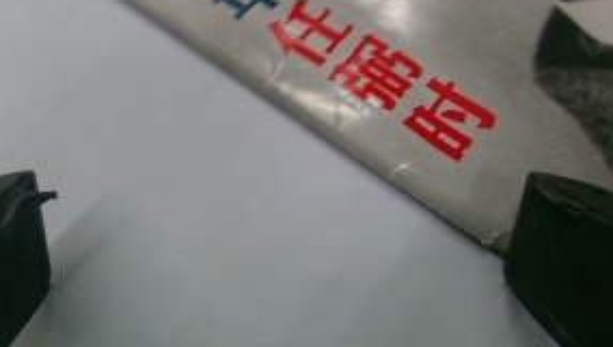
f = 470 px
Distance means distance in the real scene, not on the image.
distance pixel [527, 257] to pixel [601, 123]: 5.3cm.
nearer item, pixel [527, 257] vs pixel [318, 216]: Pixel [527, 257].
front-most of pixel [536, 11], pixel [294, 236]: Pixel [294, 236].
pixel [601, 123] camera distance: 12.0cm.
